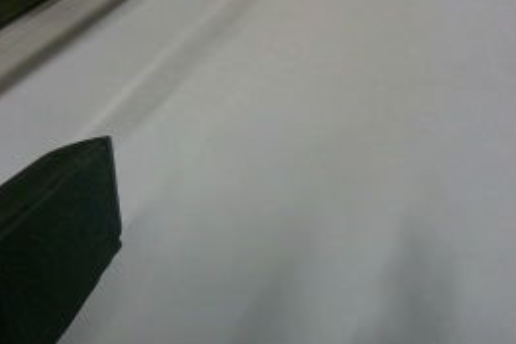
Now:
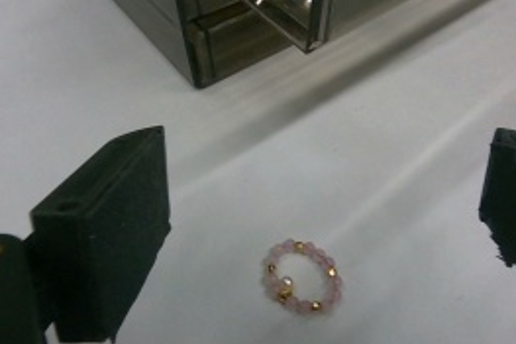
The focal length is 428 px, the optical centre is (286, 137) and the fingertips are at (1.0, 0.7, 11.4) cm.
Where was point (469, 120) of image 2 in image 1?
[148, 73]
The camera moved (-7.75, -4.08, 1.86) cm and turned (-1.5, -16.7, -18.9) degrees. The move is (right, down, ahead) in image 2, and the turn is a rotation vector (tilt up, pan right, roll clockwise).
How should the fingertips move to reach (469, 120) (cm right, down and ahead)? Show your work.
Same point in image 1: (148, 73)
Lens distortion: small
Corrected for the turn = (148, 73) rotated by (1.5, 16.7, 18.9) degrees = (303, 45)
Shift in x = 303 − 469 = -166 px
Pixels from centre = 303 − 286 = 17 px
Depth = (focal length × move right − pixels from centre × move ahead) / shift = (428 × (-7.75) − 17 × 1.86) / (-166) = (-3317 − 31.62) / (-166) = -3348.62 / (-166) = 20.2 cm
Right of the camera = (x − centre x) × depth / focal length = (469 − 286) × 20.2 / 428 = 8.6 cm
Down from the camera = (y − centre y) × depth / focal length = (120 − 137) × 20.2 / 428 = -0.8 cm
From the fingertips = (right, down, depth) − fingertips = (8.6, -0.8, 20.2) − (1.0, 0.7, 11.4) = (7.6, -1.5, 8.8) cm
Between the fingers? no
